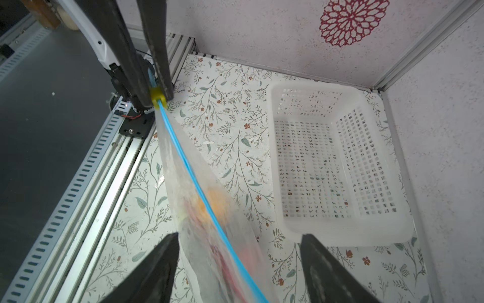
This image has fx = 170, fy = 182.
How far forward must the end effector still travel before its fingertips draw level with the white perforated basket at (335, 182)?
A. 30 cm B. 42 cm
A
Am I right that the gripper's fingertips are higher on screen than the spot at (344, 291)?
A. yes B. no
A
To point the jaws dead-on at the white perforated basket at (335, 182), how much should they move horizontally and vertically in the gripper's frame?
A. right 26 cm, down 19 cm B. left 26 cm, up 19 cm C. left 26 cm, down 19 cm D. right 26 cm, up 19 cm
A
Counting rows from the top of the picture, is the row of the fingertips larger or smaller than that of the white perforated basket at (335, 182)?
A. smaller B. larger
B
